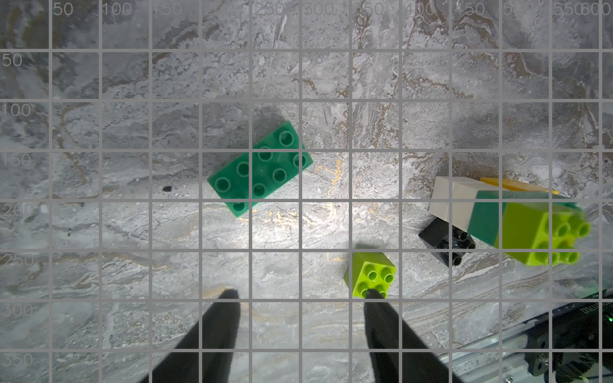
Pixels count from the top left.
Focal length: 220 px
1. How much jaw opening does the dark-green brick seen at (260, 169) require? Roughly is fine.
~3 centimetres.
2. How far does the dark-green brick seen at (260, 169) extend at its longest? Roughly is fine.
~6 centimetres.
